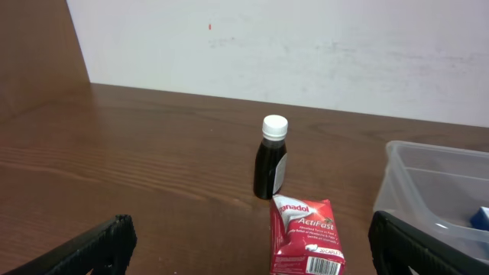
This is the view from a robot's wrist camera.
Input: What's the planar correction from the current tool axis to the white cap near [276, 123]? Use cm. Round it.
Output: It's 4 centimetres right and 4 centimetres down in the gripper's frame.
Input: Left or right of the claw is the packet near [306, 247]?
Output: Easy: right.
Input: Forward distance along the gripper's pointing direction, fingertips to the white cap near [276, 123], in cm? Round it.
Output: 20 centimetres along the approach axis.
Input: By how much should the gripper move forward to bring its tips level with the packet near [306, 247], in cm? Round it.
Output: I'd say 10 centimetres.
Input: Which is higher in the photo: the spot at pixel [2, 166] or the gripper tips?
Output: The spot at pixel [2, 166] is higher in the photo.
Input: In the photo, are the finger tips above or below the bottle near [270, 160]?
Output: The finger tips appear below the bottle near [270, 160] in the photo.
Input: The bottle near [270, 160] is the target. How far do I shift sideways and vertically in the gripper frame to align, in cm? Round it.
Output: To line the gripper up with the bottle near [270, 160] in its own frame, it should move 3 centimetres right and 9 centimetres down.
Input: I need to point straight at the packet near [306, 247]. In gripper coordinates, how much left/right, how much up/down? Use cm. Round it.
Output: The alignment correction needed for the packet near [306, 247] in the gripper's own frame is 6 centimetres right and 13 centimetres down.
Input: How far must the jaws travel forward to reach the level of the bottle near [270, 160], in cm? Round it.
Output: I'd say 20 centimetres.
